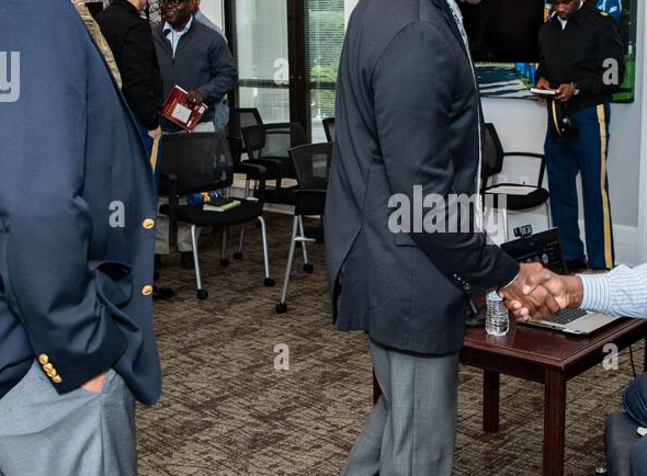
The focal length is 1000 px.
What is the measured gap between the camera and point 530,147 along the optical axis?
6.89 metres

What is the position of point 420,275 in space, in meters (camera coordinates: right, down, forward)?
(0.22, 0.09, 2.28)

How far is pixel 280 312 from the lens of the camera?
5.85 meters

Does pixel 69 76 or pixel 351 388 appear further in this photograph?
pixel 351 388

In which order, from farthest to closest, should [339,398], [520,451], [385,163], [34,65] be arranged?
[339,398]
[520,451]
[385,163]
[34,65]

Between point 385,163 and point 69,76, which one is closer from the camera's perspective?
point 69,76

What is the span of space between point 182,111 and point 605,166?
2.62 metres

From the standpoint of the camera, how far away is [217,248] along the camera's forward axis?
762cm

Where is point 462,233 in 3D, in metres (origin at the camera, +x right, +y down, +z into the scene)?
(0.31, -0.01, 2.22)

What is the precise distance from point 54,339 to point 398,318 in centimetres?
89

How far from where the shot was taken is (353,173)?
7.66 ft

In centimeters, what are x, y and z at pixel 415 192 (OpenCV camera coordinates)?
(20, -10, 219)

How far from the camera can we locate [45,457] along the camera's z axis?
1.74m

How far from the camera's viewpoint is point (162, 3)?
691cm

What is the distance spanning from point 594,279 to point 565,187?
151 inches

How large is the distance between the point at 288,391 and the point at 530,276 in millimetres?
2165

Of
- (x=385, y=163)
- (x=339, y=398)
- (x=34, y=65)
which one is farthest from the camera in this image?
(x=339, y=398)

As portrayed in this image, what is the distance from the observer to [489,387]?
12.7 ft

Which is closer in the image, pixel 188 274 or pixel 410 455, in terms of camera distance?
pixel 410 455

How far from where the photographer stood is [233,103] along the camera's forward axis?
31.4ft

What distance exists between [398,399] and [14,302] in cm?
102

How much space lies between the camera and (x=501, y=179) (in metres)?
7.11

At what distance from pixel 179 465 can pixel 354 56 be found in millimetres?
1992
